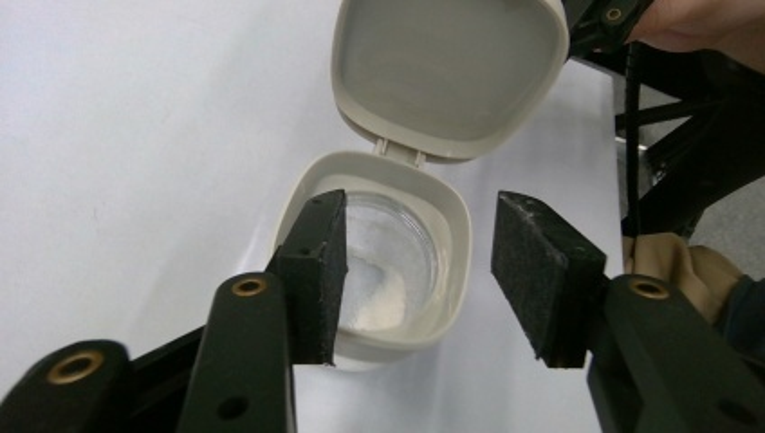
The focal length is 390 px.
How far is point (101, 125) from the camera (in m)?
0.251
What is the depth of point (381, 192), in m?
0.175
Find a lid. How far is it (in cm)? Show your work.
Location: (448, 65)
Endpoints: (332, 79), (553, 79)
Size in the image = 553 - 332 = 221 px
Real size ~ 7.8 cm
Depth = focal length * real size / size in the image = 390 * 7.8 / 221 = 13.8 cm
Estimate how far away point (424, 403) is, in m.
0.223
